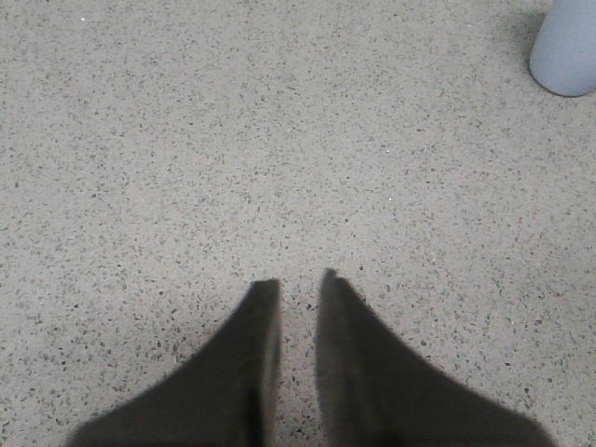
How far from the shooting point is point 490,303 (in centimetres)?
27.8

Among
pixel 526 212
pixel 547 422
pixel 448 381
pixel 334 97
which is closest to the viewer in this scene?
pixel 448 381

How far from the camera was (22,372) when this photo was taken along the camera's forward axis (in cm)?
24.2

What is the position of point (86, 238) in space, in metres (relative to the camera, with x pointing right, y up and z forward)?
(-0.129, -0.022, 0.278)

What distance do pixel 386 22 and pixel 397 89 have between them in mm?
72

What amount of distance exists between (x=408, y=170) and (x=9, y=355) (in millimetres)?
263

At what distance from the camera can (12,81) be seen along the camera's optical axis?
0.33 m

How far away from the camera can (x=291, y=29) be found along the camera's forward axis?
0.37 metres

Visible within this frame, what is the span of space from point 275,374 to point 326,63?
30.0 centimetres

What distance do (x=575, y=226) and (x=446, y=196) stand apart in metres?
0.09

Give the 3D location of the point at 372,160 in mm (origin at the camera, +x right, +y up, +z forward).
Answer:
(51, 30, 319)

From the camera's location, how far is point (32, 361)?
0.24 m

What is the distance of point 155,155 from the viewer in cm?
30.9

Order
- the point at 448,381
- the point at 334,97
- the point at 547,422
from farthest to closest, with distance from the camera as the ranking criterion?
the point at 334,97
the point at 547,422
the point at 448,381

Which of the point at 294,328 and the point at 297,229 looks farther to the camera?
the point at 297,229

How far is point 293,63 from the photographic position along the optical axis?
355 mm

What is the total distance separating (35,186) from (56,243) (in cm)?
4.4

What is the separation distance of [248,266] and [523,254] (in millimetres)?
176

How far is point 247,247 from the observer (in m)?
0.28

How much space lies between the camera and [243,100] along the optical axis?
13.20 inches

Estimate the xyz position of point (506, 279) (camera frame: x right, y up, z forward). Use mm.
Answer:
(129, -48, 286)

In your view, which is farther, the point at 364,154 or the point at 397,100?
the point at 397,100
